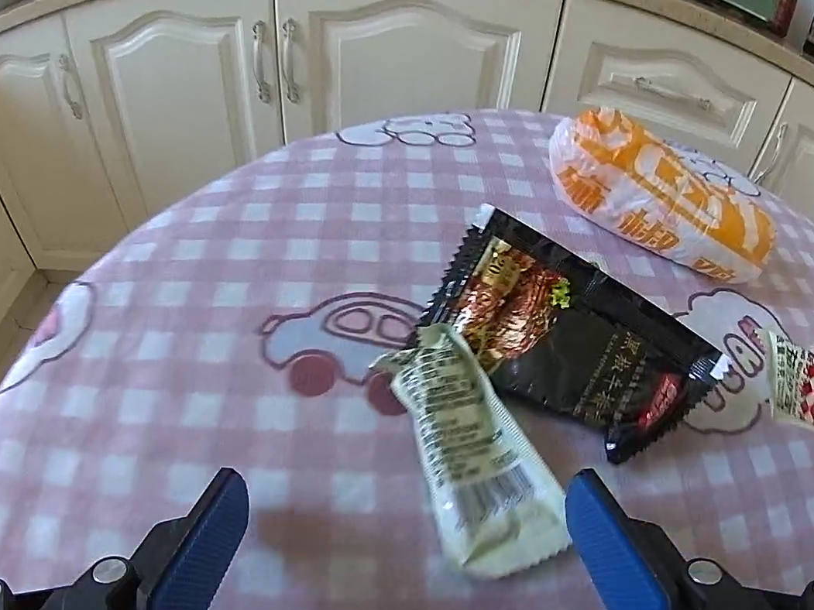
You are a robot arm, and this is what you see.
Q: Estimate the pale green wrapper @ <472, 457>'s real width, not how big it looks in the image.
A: Around 1.2 in.
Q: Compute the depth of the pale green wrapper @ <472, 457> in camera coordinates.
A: Around 5.1 in.
